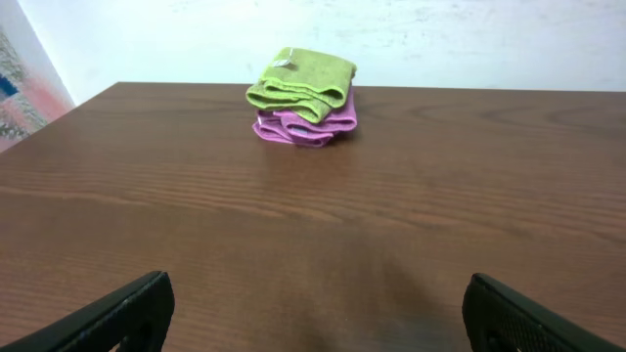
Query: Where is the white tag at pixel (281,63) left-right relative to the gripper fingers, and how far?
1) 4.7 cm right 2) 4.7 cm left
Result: 2) 4.7 cm left
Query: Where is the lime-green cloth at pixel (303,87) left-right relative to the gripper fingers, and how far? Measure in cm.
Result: 1.5 cm left
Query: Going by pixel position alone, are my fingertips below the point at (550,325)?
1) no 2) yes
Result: 1) no
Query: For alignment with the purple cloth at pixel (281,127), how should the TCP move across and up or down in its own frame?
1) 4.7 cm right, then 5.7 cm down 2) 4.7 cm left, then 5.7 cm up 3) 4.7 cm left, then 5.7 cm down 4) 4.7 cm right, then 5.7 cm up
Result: 3) 4.7 cm left, then 5.7 cm down
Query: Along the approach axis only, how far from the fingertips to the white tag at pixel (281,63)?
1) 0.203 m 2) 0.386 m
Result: 2) 0.386 m
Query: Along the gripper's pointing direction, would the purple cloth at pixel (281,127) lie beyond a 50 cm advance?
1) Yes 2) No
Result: 2) No
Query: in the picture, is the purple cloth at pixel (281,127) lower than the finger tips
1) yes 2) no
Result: 2) no
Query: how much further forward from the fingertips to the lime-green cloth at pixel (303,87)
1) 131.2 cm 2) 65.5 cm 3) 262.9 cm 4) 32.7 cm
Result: 4) 32.7 cm
